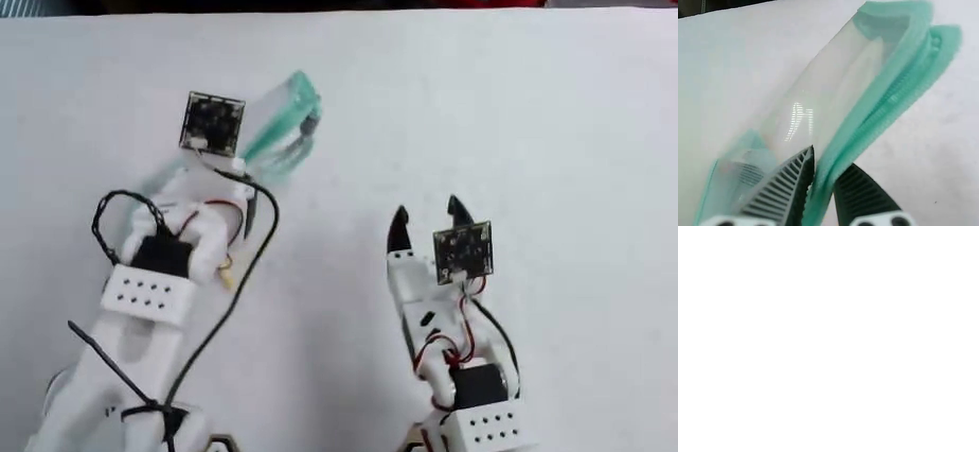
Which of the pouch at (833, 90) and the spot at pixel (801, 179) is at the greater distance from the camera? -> The pouch at (833, 90) is farther.
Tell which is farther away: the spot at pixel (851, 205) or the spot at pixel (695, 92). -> The spot at pixel (695, 92) lies farther out.
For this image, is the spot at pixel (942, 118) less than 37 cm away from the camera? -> yes
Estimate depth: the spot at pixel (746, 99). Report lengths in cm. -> Close to 25.6 cm.
